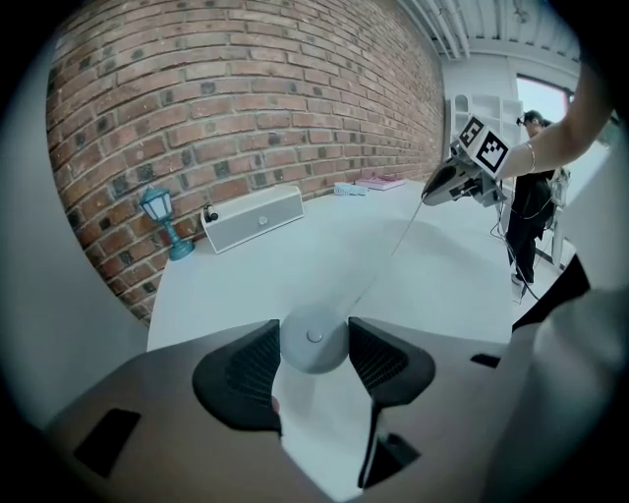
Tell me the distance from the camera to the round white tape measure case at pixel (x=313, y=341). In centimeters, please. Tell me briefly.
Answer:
Roughly 8.4 cm from the viewpoint.
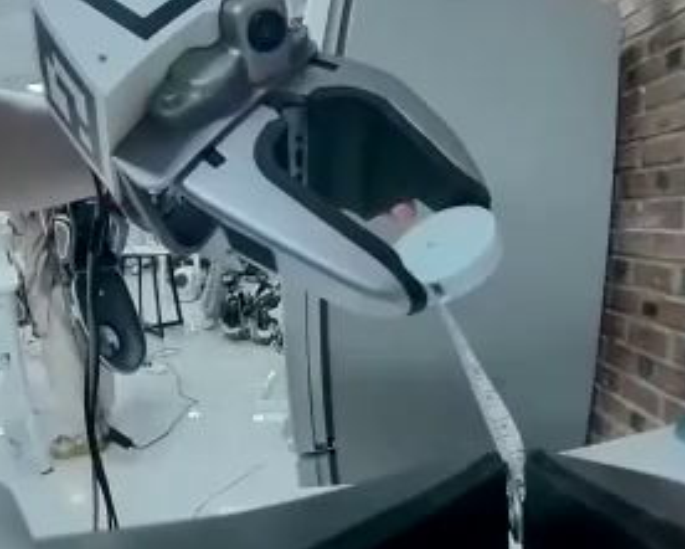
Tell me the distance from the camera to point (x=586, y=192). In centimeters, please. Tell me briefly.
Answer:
Roughly 53.5 cm from the viewpoint.
